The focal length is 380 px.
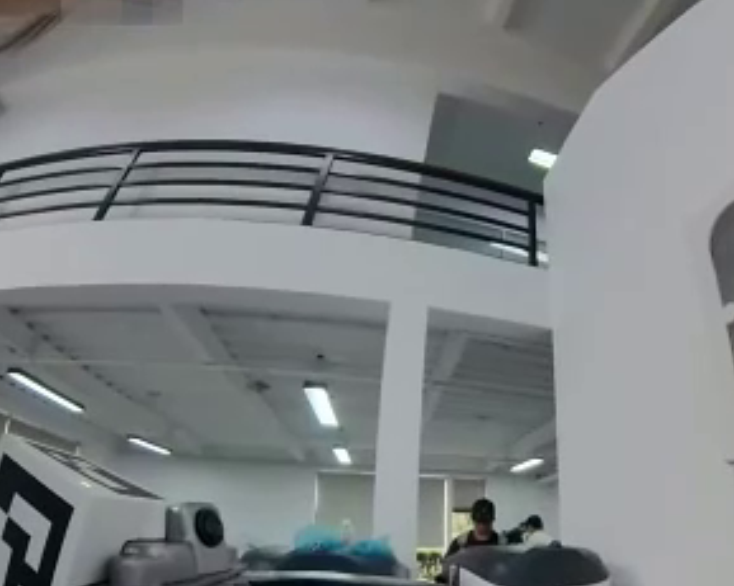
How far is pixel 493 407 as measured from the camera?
3.719 m

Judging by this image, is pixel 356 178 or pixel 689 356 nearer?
pixel 689 356

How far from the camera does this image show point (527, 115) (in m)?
3.656

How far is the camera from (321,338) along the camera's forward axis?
3209 millimetres

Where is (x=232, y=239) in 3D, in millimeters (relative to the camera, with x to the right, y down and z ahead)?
(-784, -326, 2476)

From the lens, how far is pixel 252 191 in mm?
3056

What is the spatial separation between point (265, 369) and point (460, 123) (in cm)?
293.5

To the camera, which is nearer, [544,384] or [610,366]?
[610,366]

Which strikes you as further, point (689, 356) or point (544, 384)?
point (544, 384)

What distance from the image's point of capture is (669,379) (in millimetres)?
996

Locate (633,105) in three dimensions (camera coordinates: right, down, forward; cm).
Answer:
(121.7, -107.4, 170.1)

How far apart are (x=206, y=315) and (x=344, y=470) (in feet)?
10.826

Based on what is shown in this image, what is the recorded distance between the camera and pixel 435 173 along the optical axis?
10.265 feet

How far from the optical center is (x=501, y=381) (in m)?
3.248

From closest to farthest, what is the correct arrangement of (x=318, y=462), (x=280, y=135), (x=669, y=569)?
1. (x=669, y=569)
2. (x=280, y=135)
3. (x=318, y=462)

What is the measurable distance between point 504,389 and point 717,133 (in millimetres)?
2750

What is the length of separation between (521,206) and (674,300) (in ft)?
6.841

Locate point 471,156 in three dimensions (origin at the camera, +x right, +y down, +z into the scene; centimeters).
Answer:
(98.8, -146.6, 410.6)

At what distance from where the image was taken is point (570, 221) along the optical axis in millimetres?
2217

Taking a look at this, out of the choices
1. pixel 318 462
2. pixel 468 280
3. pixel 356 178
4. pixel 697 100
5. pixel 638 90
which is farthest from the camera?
pixel 318 462

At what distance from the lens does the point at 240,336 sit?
3340 millimetres

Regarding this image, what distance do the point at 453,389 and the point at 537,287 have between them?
1506 mm

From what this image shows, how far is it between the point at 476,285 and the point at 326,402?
1862 mm
